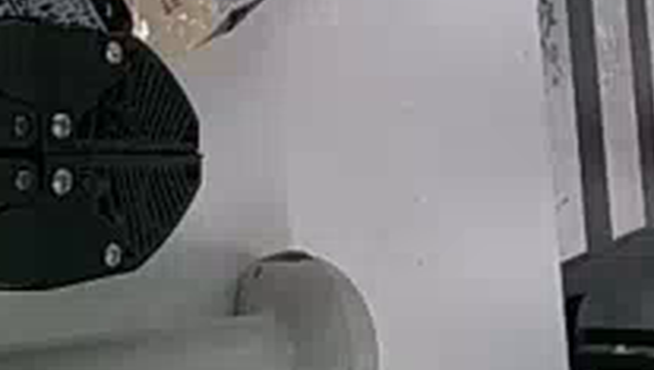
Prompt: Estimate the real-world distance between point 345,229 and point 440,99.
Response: Around 0.127 meters, point to point.

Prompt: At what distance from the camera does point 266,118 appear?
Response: The depth is 0.324 meters.

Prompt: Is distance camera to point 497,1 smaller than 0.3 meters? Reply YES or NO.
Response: NO

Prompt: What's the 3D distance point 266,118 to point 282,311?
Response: Around 0.108 meters.

